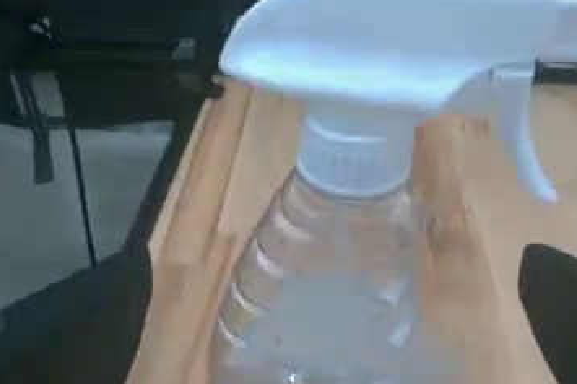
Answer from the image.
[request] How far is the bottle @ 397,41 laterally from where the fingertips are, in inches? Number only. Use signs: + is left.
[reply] -0.7
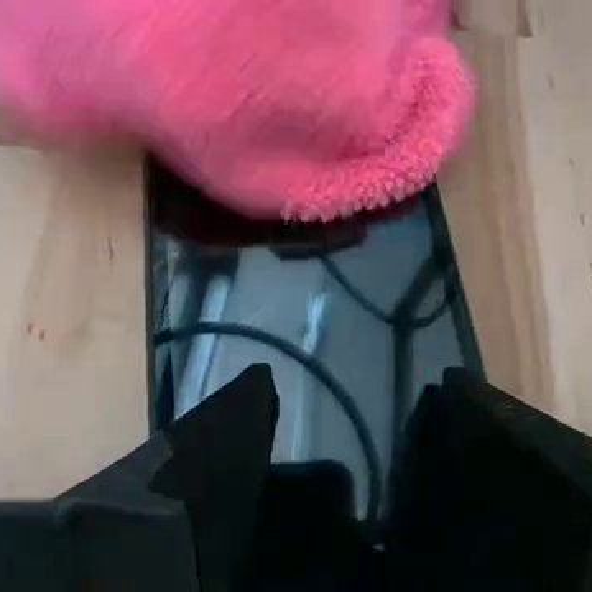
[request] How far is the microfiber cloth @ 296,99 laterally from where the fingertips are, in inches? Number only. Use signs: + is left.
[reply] 0.5
